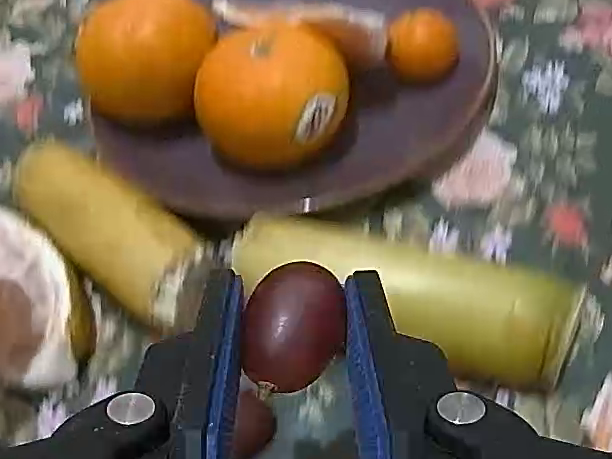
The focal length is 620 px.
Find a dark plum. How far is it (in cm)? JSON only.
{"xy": [291, 326], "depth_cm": 11.8}
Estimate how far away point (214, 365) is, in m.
0.088
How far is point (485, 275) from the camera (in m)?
0.174
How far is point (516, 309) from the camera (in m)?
0.164
